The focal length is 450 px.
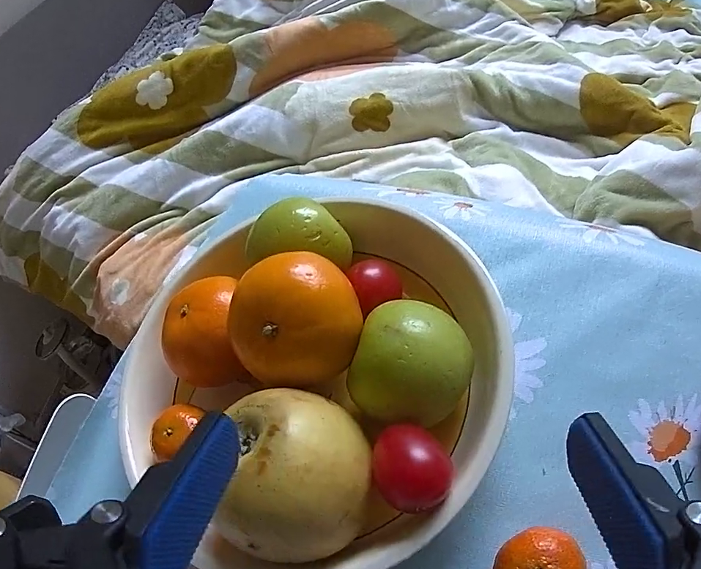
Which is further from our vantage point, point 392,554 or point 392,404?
point 392,404

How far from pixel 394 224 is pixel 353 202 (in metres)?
0.027

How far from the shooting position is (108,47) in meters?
1.008

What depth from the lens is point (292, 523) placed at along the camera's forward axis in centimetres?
13.6

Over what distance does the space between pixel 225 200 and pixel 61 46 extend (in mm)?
830

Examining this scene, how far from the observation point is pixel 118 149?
29.37 inches

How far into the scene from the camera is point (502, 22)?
669 millimetres

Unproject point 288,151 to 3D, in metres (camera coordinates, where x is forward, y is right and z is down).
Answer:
(0.667, -0.097, -0.204)

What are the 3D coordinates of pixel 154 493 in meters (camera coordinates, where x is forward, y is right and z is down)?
(0.078, -0.041, 0.042)

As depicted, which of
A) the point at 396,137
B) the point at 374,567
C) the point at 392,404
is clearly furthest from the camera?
the point at 396,137

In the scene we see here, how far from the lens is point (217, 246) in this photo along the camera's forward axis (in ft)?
0.849

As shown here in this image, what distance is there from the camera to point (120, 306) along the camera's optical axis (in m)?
0.623

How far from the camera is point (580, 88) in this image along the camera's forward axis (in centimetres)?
50.8

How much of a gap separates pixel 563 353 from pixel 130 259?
648 millimetres

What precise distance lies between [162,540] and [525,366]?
177 mm

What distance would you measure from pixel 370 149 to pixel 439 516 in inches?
21.58

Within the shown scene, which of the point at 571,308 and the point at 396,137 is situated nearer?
the point at 571,308

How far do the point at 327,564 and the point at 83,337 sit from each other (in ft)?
3.891

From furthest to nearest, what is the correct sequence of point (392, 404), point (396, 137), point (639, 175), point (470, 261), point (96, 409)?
point (396, 137), point (639, 175), point (96, 409), point (470, 261), point (392, 404)

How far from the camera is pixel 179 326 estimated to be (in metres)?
0.209

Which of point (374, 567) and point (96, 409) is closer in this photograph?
point (374, 567)

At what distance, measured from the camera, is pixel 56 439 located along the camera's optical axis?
22.1 centimetres

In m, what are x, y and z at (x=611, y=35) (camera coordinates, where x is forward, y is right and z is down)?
(0.669, 0.490, -0.496)
